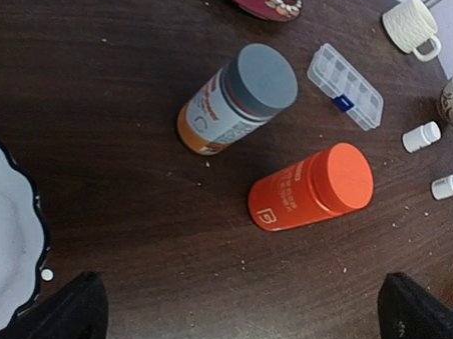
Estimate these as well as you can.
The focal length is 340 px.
Is the orange bottle at (x=330, y=184) closer to the image's left edge than to its right edge? no
In the camera image, is it false that the orange bottle at (x=330, y=184) isn't on the grey cap at (x=262, y=77)'s left? no
